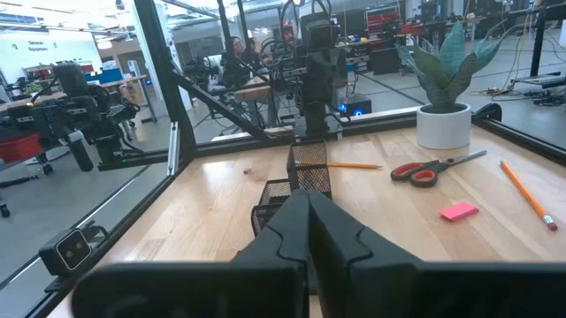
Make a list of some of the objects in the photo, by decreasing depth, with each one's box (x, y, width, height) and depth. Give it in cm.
- red plastic bin: [401, 23, 23, 12]; 435.1 cm
- green plant white pot: [417, 103, 54, 46]; 55.2 cm
- black mesh pen holder: [258, 179, 34, 26]; 48.7 cm
- red handled scissors: [390, 150, 96, 37]; 48.0 cm
- pink sticky note pad: [440, 202, 38, 20]; 37.5 cm
- black mesh pen holder: [287, 140, 45, 59]; 36.4 cm
- orange pencil: [501, 161, 57, 70]; 32.9 cm

